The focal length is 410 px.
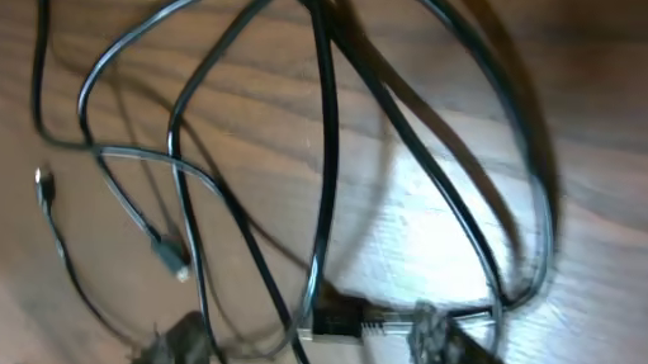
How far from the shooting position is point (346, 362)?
18.9cm

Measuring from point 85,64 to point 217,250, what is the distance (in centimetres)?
11.1

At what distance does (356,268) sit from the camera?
163mm

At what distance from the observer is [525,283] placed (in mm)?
132

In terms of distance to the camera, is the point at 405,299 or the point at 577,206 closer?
the point at 577,206

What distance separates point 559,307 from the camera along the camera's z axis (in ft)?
0.426

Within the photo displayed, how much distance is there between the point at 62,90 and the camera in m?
0.212

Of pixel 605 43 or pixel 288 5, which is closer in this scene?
pixel 605 43

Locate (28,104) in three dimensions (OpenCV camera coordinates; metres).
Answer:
(-0.176, -0.046, 0.235)

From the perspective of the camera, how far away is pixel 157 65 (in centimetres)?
17.1

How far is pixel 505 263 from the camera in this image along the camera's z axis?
0.133 metres

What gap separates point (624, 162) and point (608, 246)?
25mm

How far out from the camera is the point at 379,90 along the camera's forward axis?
128 millimetres

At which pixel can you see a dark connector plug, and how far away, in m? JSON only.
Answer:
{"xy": [340, 327], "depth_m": 0.169}

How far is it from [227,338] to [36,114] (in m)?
0.171

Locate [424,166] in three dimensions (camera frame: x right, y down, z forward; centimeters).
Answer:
(3.1, -0.5, 13.2)

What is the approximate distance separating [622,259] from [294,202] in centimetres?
10.6

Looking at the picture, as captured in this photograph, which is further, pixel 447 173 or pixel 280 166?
pixel 280 166
